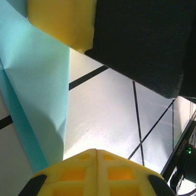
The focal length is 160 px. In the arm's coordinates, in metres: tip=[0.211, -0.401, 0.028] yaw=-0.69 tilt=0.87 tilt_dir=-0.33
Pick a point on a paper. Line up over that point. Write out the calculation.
Paper: at (32, 81)
Where the gripper would land: (73, 147)
Gap right in the picture ≈ -0.026 m
Gap up in the picture ≈ 0.045 m
Picture right, in the arm's axes = (cos(yaw), sin(yaw)) = (cos(-0.69), sin(-0.69)) = (0.771, -0.637)
Picture up, in the arm's axes = (-sin(yaw), cos(yaw)) = (0.637, 0.771)
Move = gap right × picture right + gap up × picture up = -0.026 × (0.771, -0.637) + 0.045 × (0.637, 0.771) = (0.009, 0.051) m
Goal = tip + move = (0.211, -0.401) + (0.009, 0.051) = (0.220, -0.350) m
Distance to move = √(0.009² + 0.051²) = 0.052 m
Lined up before the move (within 0.02 m)? 0.052 ≥ 0.02, so no
